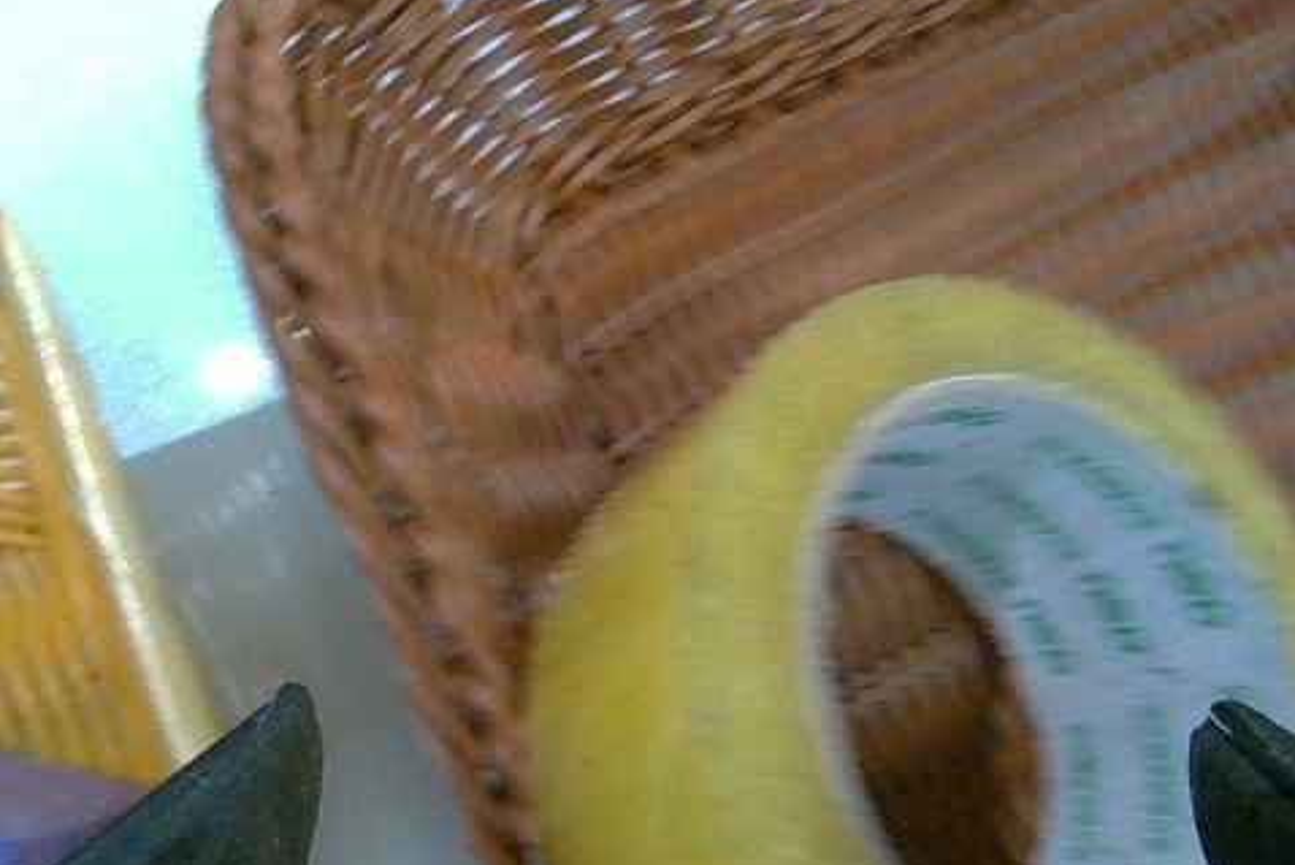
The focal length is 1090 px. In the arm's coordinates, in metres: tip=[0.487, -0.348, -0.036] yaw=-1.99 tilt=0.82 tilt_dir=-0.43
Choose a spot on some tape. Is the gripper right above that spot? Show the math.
Tape: at (689, 774)
Spot straight below the gripper: (715, 752)
Error right in the picture ≈ -0.002 m
Error up in the picture ≈ -0.002 m
Picture right, in the arm's axes = (cos(yaw), sin(yaw)) = (cos(-1.99), sin(-1.99)) = (-0.407, -0.913)
Picture up, in the arm's axes = (-sin(yaw), cos(yaw)) = (0.913, -0.407)
Move = error right × picture right + error up × picture up = -0.002 × (-0.407, -0.913) + (-0.002) × (0.913, -0.407) = (-0.001, 0.003) m
New position = tip + move = (0.487, -0.348) + (-0.001, 0.003) = (0.486, -0.345) m
Length of the move = √((-0.001)² + 0.003²) = 0.003 m
Lined up (within 0.02 m)? 0.003 < 0.02, so yes
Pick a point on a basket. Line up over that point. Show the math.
Basket: at (459, 191)
Spot straight below the gripper: (715, 752)
Error right in the picture ≈ -0.045 m
Error up in the picture ≈ 0.113 m
Picture right, in the arm's axes = (cos(yaw), sin(yaw)) = (cos(-1.99), sin(-1.99)) = (-0.407, -0.913)
Picture up, in the arm's axes = (-sin(yaw), cos(yaw)) = (0.913, -0.407)
Move = error right × picture right + error up × picture up = -0.045 × (-0.407, -0.913) + 0.113 × (0.913, -0.407) = (0.121, -0.005) m
New position = tip + move = (0.487, -0.348) + (0.121, -0.005) = (0.608, -0.353) m
Length of the move = √(0.121² + (-0.005)²) = 0.121 m
Lined up already (within 0.02 m)? 0.121 ≥ 0.02, so no
